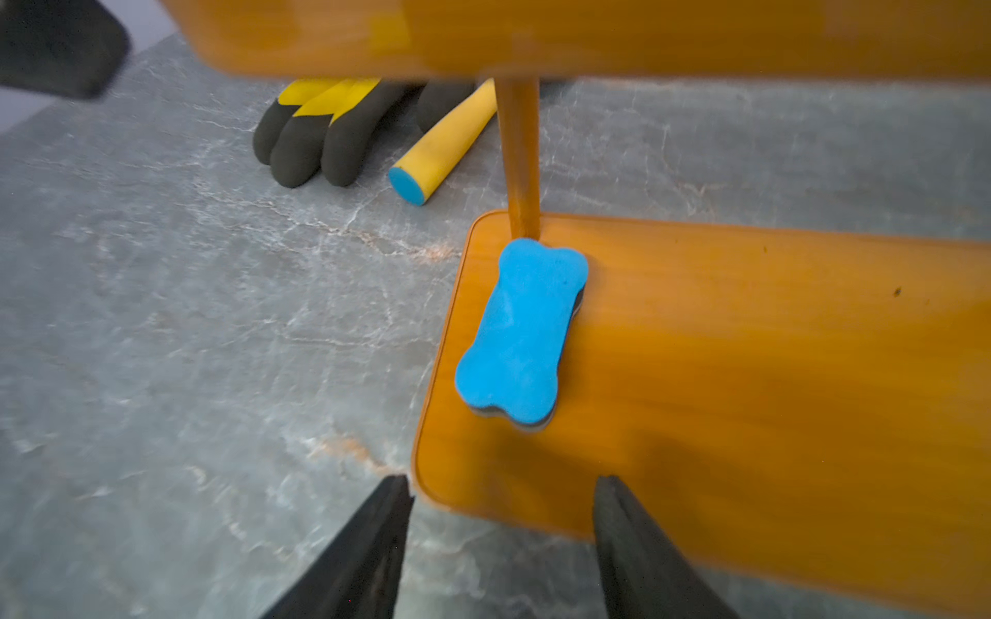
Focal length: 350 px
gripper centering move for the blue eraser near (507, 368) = right by 0.3 cm; up by 1.2 cm
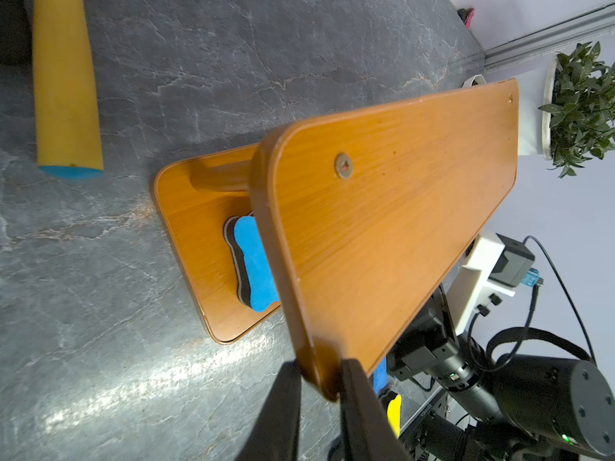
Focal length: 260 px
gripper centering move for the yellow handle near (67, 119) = left by 12.1 cm; up by 7.5 cm
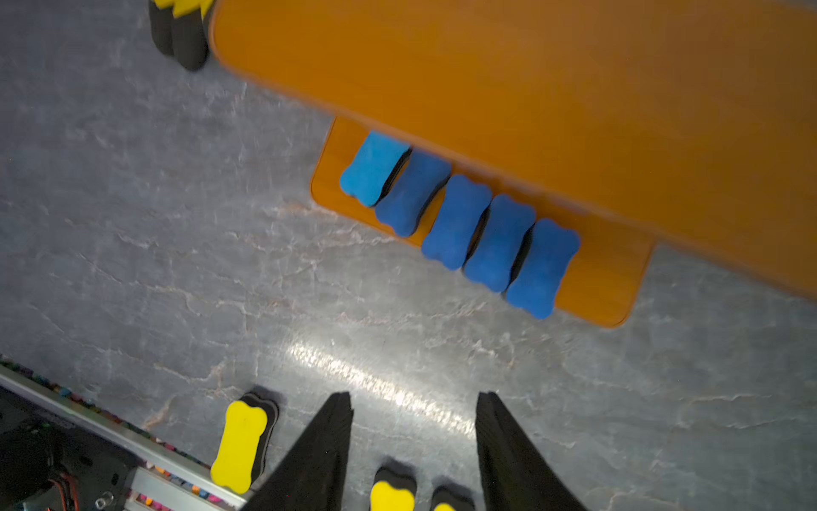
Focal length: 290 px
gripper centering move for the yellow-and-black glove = left by 22.0 cm; up by 14.8 cm
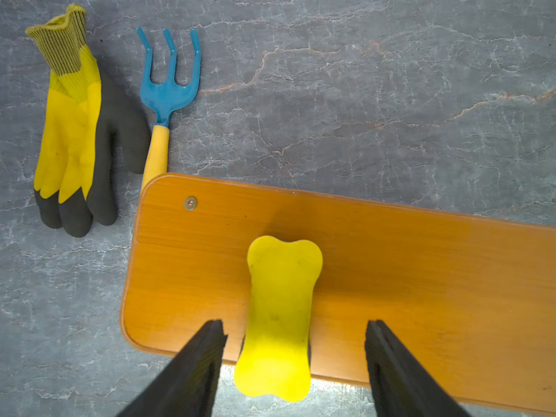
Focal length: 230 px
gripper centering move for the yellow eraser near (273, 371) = left by 1.0 cm; down by 3.0 cm
